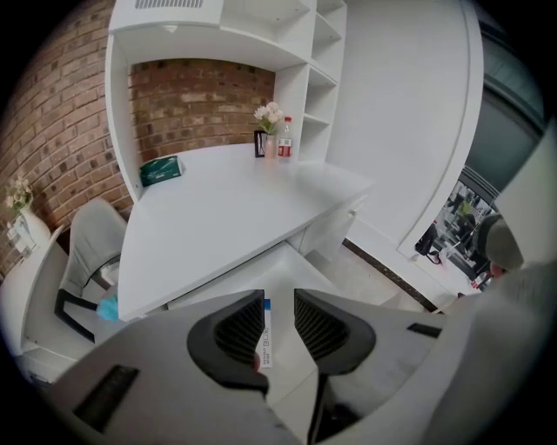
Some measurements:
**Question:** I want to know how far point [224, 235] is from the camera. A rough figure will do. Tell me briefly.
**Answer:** The distance from the camera to point [224, 235] is 23 centimetres.

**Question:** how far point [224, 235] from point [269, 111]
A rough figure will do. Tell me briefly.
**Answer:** The real-world distance between point [224, 235] and point [269, 111] is approximately 63 centimetres.

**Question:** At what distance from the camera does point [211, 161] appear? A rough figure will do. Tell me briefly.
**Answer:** Point [211, 161] sits 60 centimetres from the camera.

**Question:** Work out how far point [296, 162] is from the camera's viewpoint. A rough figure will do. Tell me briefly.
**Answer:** The distance from the camera to point [296, 162] is 68 centimetres.

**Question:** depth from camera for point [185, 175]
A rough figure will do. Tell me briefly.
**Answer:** Point [185, 175] is at a depth of 47 centimetres.

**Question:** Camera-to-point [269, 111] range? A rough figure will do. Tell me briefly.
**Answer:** Point [269, 111] has a depth from the camera of 52 centimetres.

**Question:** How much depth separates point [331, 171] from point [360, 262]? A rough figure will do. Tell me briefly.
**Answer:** The front-to-back separation from point [331, 171] back to point [360, 262] is 46 centimetres.

